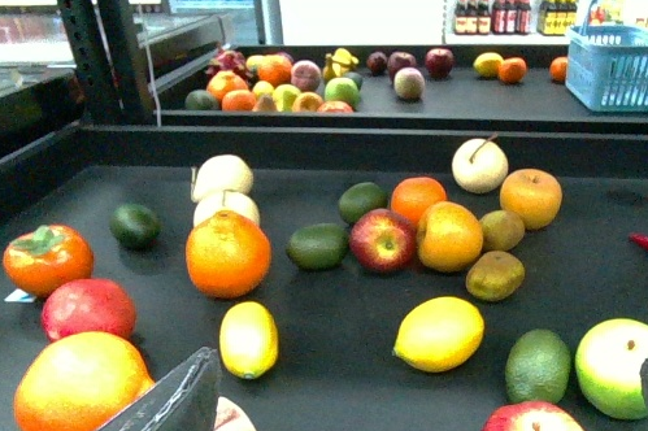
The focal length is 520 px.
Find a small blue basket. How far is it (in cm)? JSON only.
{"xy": [622, 83], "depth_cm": 119.4}
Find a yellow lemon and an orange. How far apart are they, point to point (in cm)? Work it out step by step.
Yellow lemon: pixel (440, 334), depth: about 49.9 cm
Orange: pixel (226, 247), depth: about 58.2 cm
Gap in the image plane: about 24.7 cm
Depth gap = 58.2 - 49.9 = 8.3 cm
Straight-line distance = sqrt(gap in the image plane^2 + depth gap^2) = sqrt(24.7^2 + 8.3^2) = 26.1 cm
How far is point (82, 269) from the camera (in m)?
0.619
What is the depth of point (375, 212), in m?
0.673
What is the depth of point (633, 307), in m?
0.603
